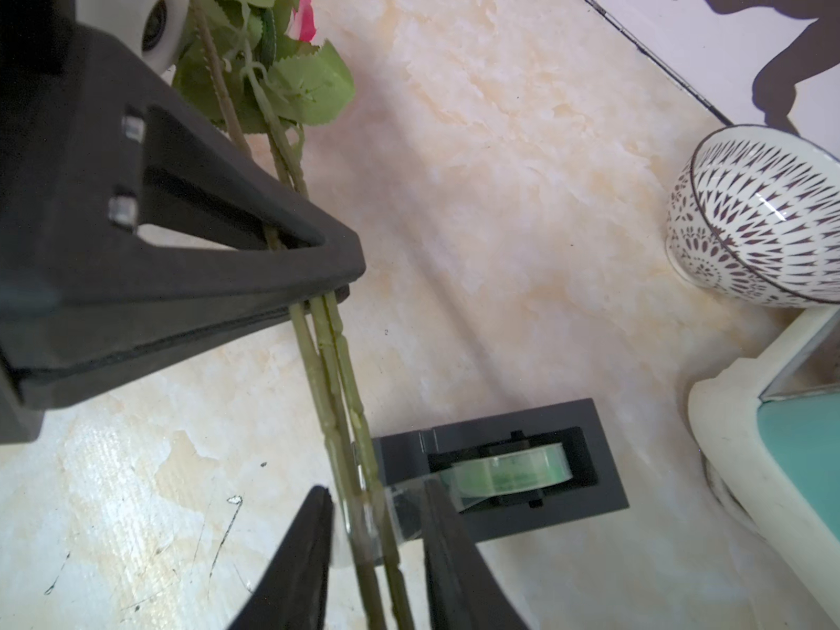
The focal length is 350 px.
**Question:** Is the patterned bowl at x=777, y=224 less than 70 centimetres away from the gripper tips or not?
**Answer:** Yes.

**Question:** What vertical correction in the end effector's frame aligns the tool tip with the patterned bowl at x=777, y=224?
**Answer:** Up by 2.4 centimetres.

